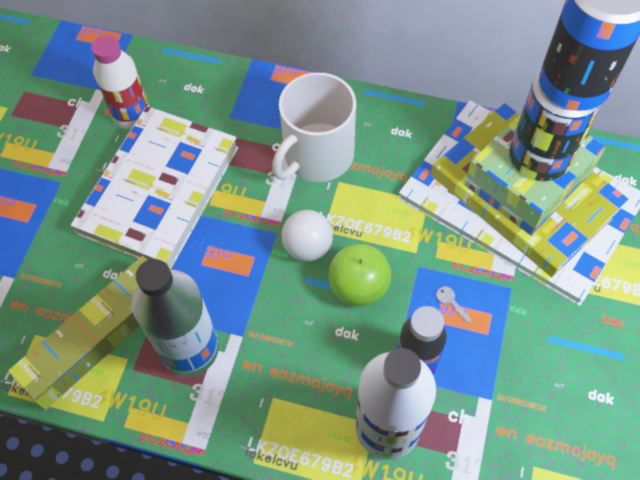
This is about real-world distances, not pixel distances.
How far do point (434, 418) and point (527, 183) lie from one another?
0.263 metres

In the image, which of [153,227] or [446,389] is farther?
[153,227]

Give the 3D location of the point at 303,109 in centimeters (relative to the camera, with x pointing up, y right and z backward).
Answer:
(15.6, -2.0, -93.4)

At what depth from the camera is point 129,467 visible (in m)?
1.590

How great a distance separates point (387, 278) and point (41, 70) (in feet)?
1.775

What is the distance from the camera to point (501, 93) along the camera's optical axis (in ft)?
4.487

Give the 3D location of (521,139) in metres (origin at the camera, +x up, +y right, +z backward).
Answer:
(0.101, 0.202, -0.786)

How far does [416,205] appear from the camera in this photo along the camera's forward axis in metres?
0.910

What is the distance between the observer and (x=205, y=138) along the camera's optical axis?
0.938 m

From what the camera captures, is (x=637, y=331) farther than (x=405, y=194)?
No

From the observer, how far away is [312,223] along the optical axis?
0.844 meters

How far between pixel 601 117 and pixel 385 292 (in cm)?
71.6

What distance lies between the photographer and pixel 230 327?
2.794ft

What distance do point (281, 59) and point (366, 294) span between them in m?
0.752

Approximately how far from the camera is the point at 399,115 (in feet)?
3.199

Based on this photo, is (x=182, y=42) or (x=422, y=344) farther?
(x=182, y=42)

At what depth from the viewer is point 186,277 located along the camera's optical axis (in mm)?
724
